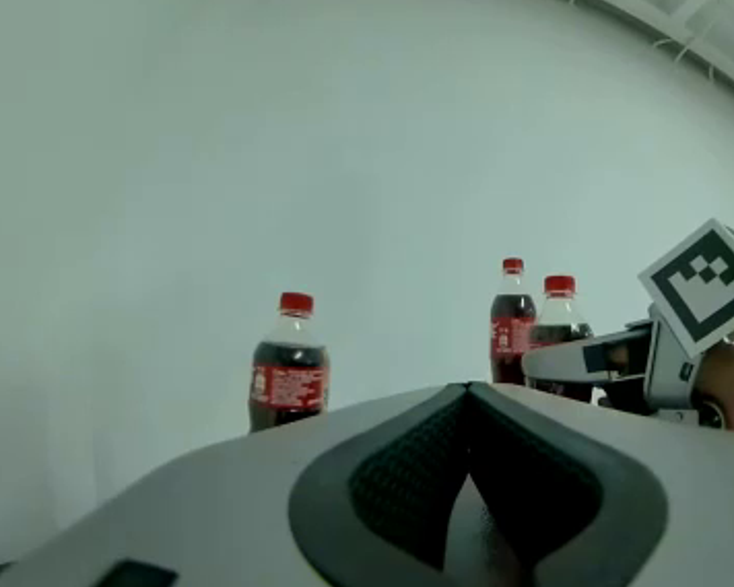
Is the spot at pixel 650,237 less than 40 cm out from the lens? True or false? false
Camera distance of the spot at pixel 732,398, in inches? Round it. 4 in
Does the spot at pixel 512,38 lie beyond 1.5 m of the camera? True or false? false
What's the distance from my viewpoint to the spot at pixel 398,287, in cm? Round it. 71 cm
